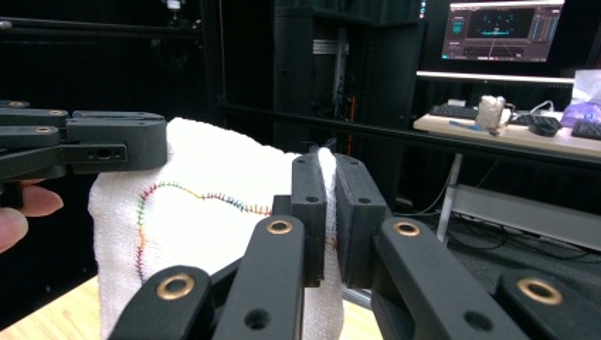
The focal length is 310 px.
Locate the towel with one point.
(206, 206)
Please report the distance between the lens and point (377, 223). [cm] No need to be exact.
8cm
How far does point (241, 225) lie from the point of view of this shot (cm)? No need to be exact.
12cm
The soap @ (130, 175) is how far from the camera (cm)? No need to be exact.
not in the image
